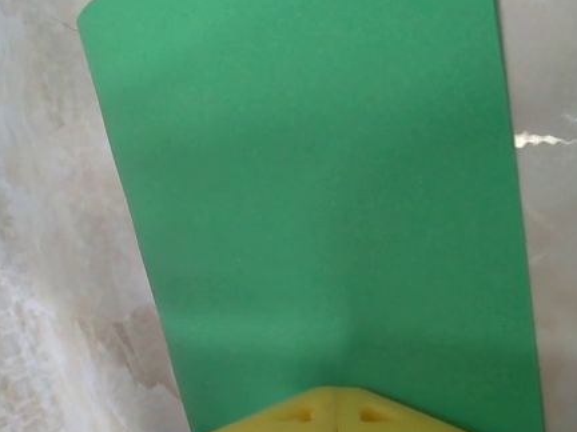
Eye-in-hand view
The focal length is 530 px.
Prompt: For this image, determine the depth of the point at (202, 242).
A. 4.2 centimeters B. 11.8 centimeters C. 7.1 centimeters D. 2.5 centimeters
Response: B

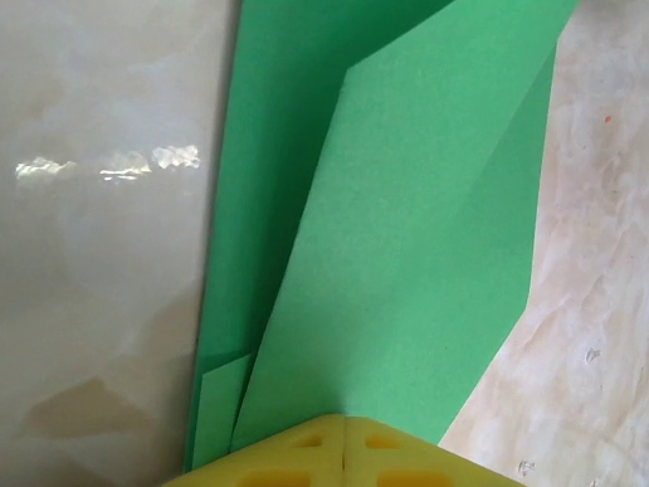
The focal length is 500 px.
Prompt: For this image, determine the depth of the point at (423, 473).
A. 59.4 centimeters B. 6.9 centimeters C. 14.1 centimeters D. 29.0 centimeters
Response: B

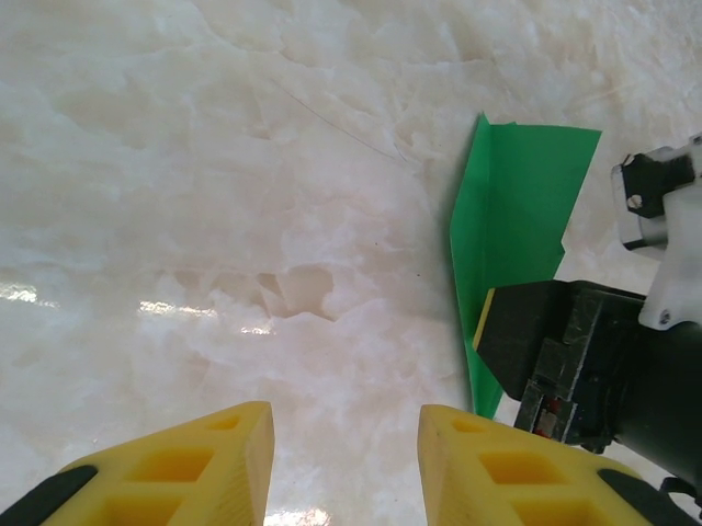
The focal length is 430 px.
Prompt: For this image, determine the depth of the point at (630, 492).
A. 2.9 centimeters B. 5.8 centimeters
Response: B

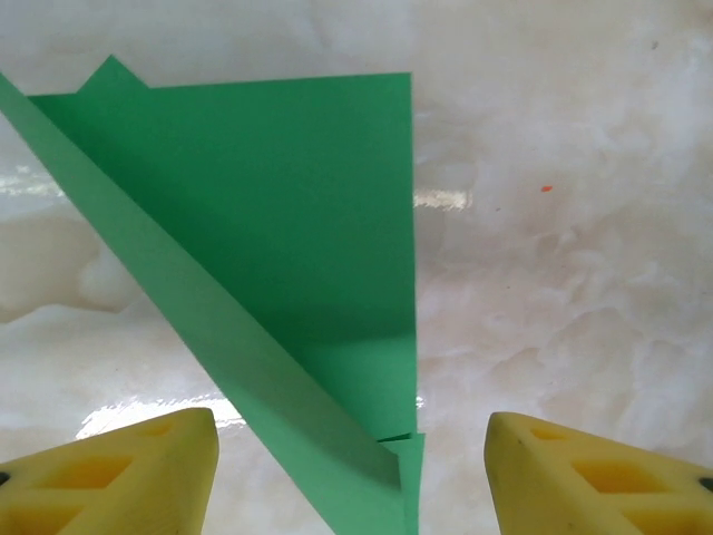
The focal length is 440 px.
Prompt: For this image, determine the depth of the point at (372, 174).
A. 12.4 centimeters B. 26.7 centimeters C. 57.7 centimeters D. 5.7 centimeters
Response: A

